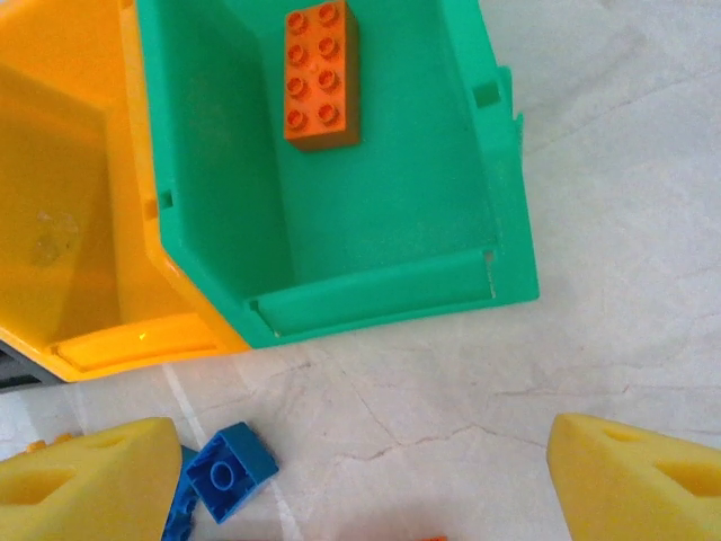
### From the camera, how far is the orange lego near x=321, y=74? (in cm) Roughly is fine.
20 cm

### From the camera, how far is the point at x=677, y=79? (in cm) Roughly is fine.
17 cm

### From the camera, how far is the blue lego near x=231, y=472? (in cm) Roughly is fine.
21 cm

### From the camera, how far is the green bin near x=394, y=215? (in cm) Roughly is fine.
21 cm

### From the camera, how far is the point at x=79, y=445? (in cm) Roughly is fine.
8 cm

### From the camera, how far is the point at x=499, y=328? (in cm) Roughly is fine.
19 cm

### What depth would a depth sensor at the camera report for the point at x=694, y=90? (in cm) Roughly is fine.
17 cm

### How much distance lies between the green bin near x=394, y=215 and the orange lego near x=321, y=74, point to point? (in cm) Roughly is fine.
7 cm

